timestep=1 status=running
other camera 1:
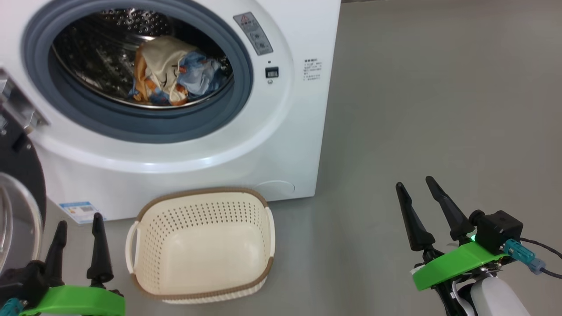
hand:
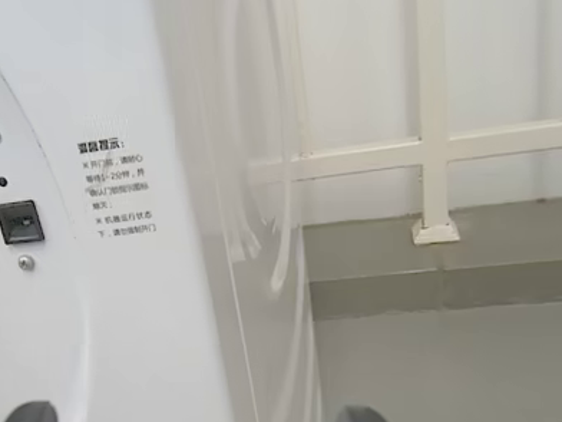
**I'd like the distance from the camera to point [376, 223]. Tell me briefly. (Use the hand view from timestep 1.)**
Around 47.9 in.

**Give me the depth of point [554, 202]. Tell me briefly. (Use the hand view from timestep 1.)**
48.9 in.

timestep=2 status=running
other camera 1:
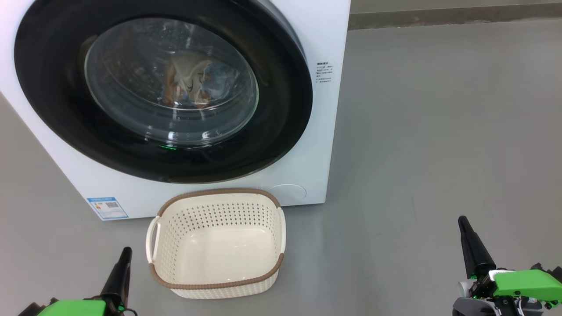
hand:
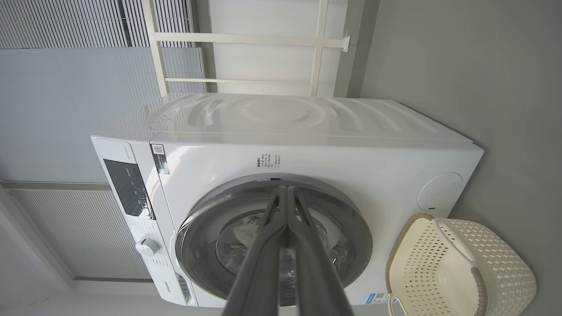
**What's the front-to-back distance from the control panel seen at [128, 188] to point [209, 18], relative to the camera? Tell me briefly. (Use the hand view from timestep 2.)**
Estimated 21.2 in.

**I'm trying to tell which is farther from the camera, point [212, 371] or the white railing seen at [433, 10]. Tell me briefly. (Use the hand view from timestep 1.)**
The white railing seen at [433, 10] is further.

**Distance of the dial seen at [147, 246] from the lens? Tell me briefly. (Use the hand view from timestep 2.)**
20.3 in from the camera.

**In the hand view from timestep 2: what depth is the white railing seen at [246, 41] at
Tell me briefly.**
Maybe 37.5 in.

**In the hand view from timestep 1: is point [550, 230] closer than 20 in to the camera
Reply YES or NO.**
NO

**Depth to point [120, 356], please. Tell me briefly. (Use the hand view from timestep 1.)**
The depth is 13.6 in.

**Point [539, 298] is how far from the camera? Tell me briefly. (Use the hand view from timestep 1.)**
43.5 in from the camera.

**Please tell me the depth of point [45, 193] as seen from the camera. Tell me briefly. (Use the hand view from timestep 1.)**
Depth: 13.3 in.

